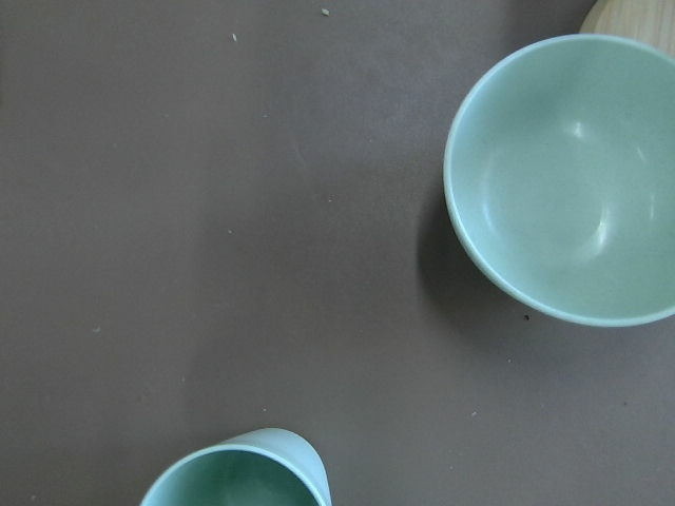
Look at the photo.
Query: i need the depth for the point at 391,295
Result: 26.8 cm
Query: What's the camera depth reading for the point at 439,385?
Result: 26.0 cm
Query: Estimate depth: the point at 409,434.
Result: 25.7 cm
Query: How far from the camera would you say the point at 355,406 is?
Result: 26.0 cm
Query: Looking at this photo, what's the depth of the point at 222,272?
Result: 27.3 cm
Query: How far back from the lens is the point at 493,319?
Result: 26.4 cm
